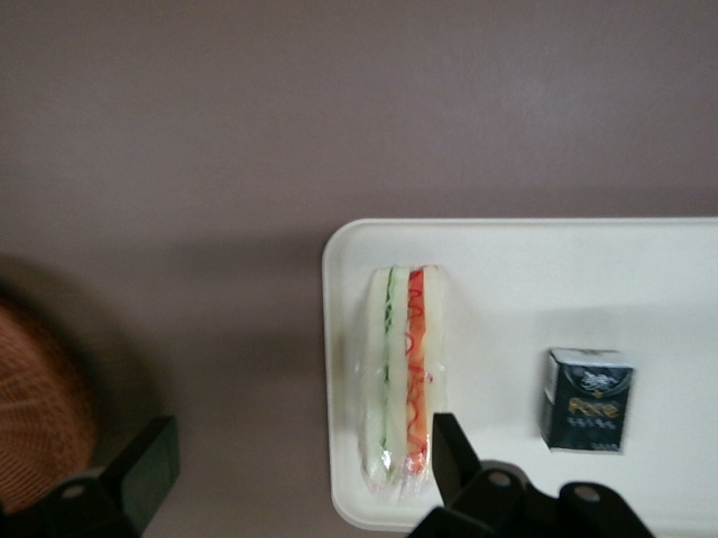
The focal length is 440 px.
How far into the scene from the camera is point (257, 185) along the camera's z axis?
0.325m

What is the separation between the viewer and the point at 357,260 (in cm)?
32.9

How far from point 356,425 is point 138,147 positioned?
277 millimetres

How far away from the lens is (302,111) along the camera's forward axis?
0.309 metres

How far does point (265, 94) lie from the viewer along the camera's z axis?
0.309 m

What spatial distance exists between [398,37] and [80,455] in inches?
15.10

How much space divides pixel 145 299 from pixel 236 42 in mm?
210

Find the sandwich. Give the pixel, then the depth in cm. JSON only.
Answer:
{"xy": [402, 370], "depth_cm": 28.9}

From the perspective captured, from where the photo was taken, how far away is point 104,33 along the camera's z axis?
308mm

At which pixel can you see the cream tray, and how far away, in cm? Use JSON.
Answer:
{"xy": [505, 280], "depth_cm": 32.3}

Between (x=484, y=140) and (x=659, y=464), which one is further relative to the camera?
(x=659, y=464)

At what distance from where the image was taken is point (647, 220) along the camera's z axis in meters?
0.305

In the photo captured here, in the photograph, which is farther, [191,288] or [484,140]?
[191,288]

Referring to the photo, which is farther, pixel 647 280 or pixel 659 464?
pixel 659 464

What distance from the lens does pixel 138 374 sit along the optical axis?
0.370 meters

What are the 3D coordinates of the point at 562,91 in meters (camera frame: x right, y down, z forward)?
(0.135, -0.124, 0.292)

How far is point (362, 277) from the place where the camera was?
1.089 feet

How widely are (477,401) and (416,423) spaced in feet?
0.299

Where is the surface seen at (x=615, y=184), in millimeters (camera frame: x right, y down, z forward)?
(177, -63, 302)
